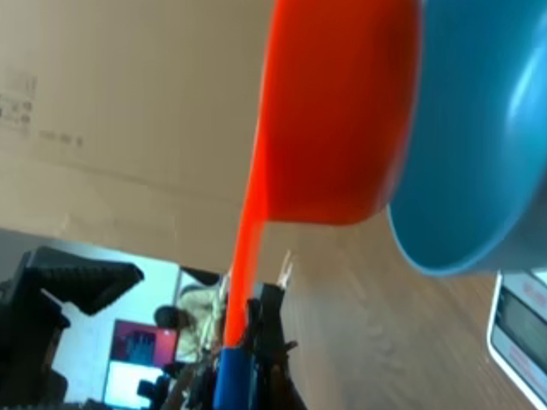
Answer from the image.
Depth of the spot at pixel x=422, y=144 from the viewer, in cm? approx. 30.8 cm
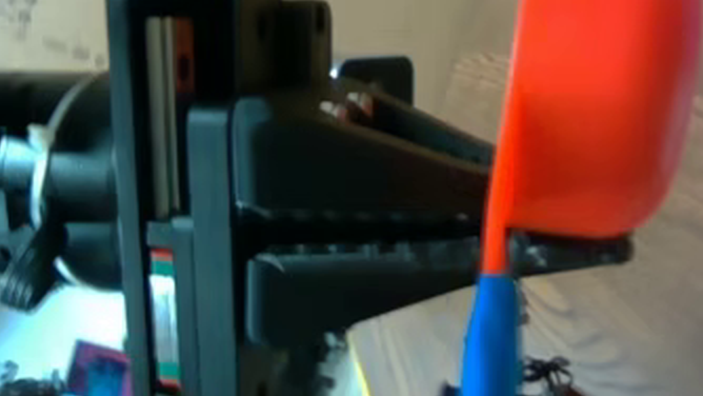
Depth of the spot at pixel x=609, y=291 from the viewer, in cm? approx. 46.2 cm
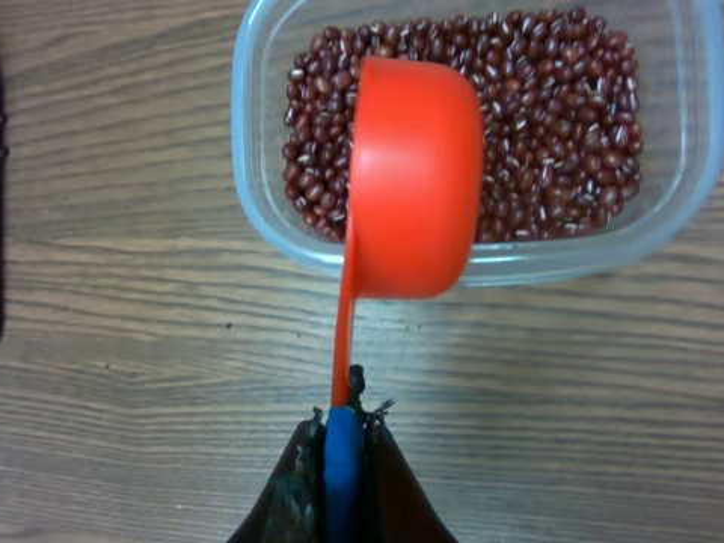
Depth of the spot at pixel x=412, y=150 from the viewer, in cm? approx. 9.6 cm
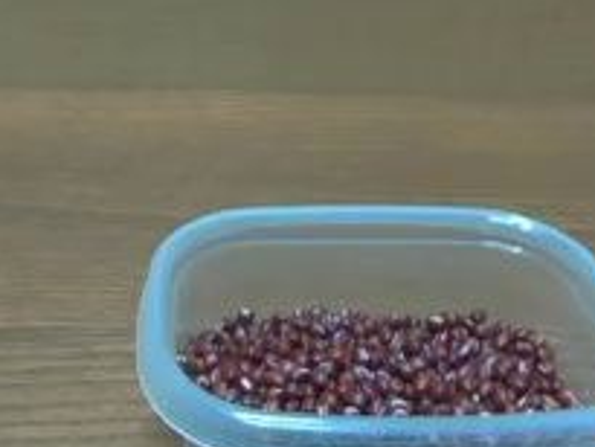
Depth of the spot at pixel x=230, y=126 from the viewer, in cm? approx. 58.1 cm
